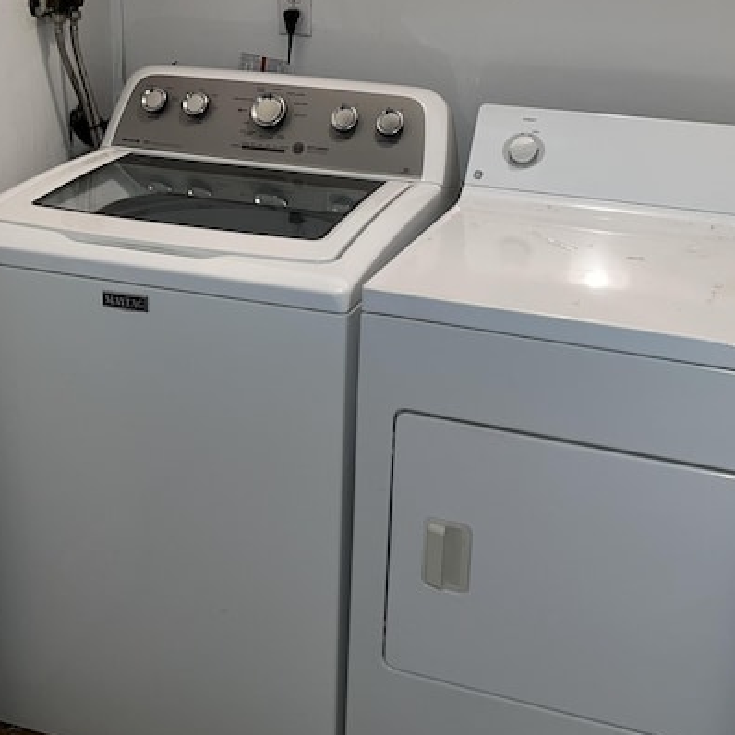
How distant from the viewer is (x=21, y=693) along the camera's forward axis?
2076 mm

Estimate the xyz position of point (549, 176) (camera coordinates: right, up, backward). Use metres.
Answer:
(0.32, 0.33, -2.02)

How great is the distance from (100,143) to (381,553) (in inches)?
42.3

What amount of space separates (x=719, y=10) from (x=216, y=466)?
47.1 inches

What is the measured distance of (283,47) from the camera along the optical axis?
7.61 feet

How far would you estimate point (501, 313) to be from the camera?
155 cm

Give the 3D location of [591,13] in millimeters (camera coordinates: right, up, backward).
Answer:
(416, 655, -2119)

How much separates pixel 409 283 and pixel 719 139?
668 millimetres

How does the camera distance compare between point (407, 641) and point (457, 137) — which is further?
point (457, 137)

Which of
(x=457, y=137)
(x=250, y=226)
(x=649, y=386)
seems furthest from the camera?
(x=457, y=137)

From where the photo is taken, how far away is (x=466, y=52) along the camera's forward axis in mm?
2215

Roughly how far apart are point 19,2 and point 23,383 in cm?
71

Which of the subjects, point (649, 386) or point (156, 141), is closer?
point (649, 386)

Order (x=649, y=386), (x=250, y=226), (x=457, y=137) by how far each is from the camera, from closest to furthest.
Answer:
(x=649, y=386) → (x=250, y=226) → (x=457, y=137)

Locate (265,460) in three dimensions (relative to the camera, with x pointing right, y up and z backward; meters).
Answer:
(-0.15, -0.14, -1.74)

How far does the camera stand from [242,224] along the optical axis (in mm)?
1895

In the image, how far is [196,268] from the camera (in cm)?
168

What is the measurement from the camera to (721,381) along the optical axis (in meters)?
1.48

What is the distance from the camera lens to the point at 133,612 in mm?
1932

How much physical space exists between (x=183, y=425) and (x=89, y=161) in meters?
0.62

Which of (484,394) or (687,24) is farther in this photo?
(687,24)

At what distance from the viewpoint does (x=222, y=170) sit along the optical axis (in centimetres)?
213

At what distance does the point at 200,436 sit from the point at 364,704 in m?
0.50
